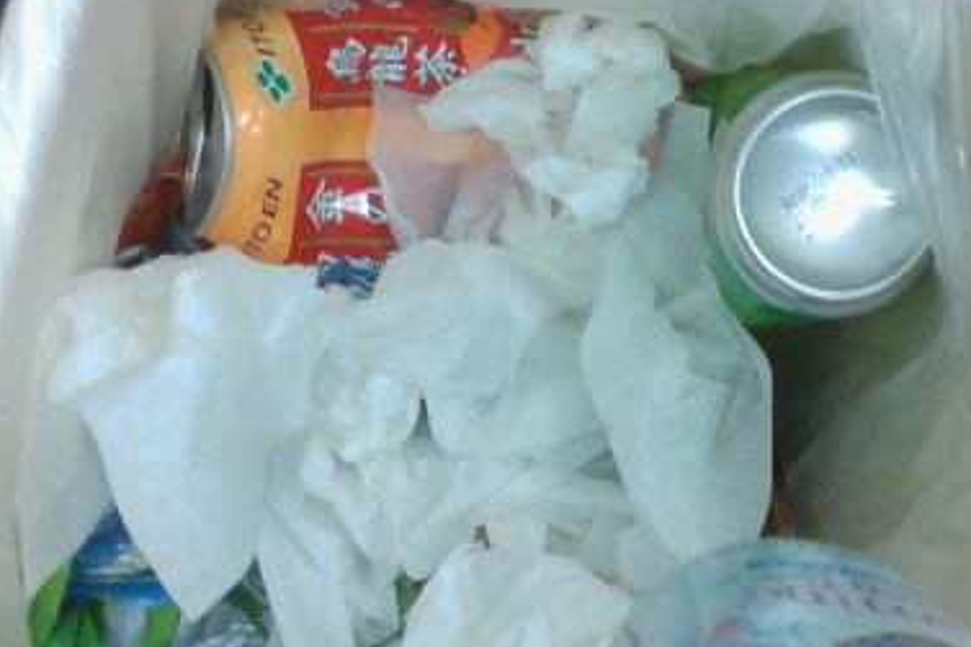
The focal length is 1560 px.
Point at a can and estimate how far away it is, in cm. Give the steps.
Pixel: (815, 222)
Edge pixels: (799, 73), (827, 319)
Span in pixels = sqrt((827 - 799)^2 + (319 - 73)^2) = 248 px
Real span: about 5.6 cm
Depth = focal length * real span / span in pixels = 1560 * 5.6 / 248 = 35.2 cm
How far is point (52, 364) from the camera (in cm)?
33.4
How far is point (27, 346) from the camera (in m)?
0.33
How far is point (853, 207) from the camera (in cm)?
34.3
